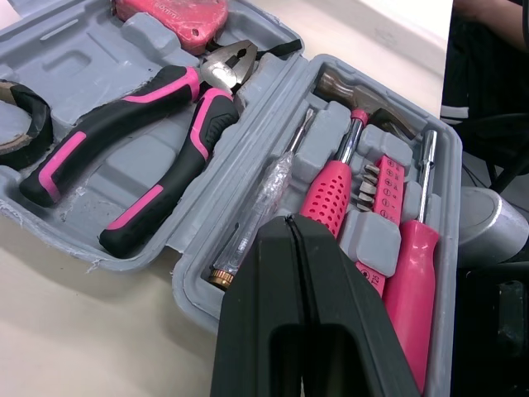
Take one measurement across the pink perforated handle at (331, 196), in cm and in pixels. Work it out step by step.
Physical size ≈ 2.1 cm
Endpoints: (310, 188), (347, 203)
Size in pixels = √((347 - 310)² + (203 - 188)²) = 40 px
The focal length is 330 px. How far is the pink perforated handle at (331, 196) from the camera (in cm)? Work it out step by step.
Depth = focal length · physical size / size in pixels = 330 · 2.1 / 40 = 17.3 cm
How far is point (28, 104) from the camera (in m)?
0.142
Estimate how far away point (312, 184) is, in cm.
17.4
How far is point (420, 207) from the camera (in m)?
0.188
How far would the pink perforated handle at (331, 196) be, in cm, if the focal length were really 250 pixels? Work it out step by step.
Depth = focal length · physical size / size in pixels = 250 · 2.1 / 40 = 13.1 cm
